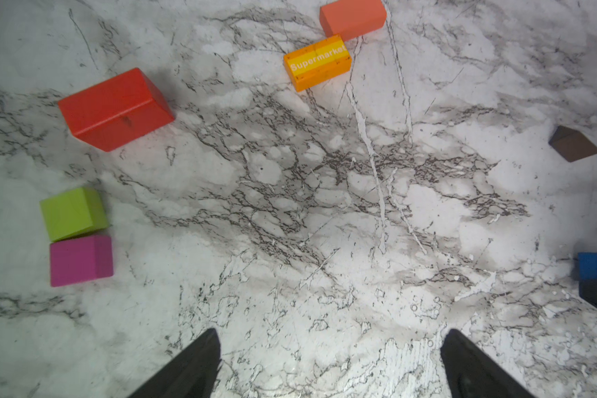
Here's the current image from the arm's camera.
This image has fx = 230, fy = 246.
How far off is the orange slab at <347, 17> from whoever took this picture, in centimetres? 22.1cm
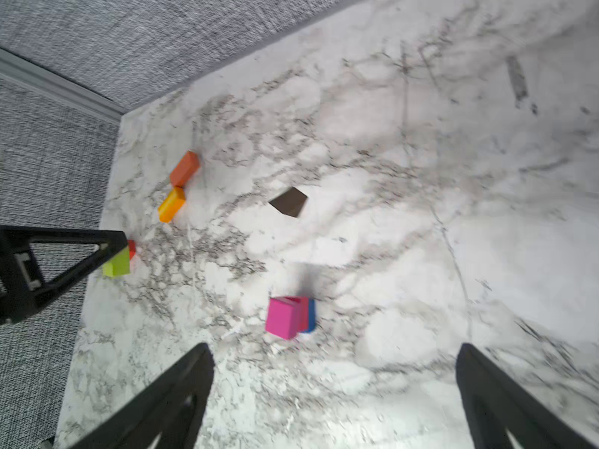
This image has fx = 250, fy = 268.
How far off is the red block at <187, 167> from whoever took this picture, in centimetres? 42.0cm
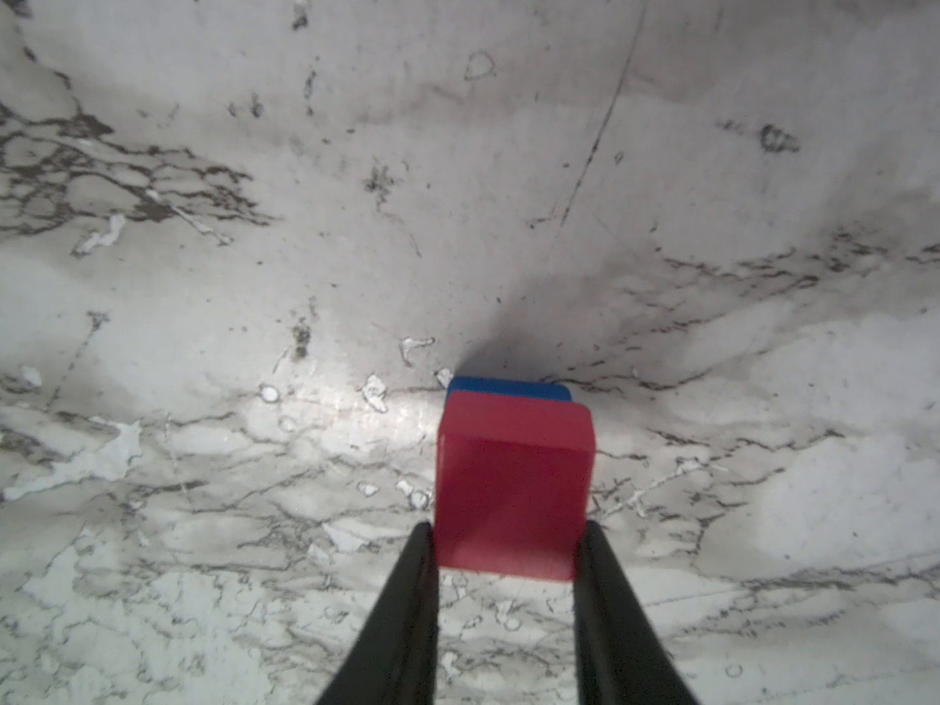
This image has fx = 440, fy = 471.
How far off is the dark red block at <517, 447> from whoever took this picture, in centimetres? 8.1cm
